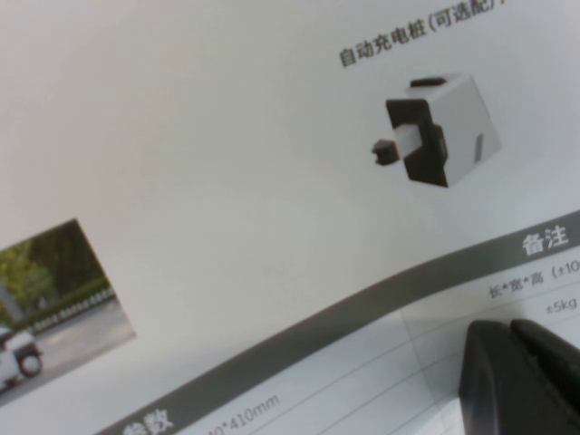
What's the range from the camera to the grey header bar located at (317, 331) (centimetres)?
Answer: The depth is 10.8 centimetres.
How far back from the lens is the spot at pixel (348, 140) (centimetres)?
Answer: About 10.1 centimetres from the camera.
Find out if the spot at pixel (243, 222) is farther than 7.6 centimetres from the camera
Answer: Yes
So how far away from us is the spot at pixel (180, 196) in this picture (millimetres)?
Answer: 98 millimetres.
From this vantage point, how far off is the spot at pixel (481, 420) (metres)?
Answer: The depth is 0.099 metres.
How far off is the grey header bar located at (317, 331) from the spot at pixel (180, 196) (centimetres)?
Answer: Looks like 3.7 centimetres.
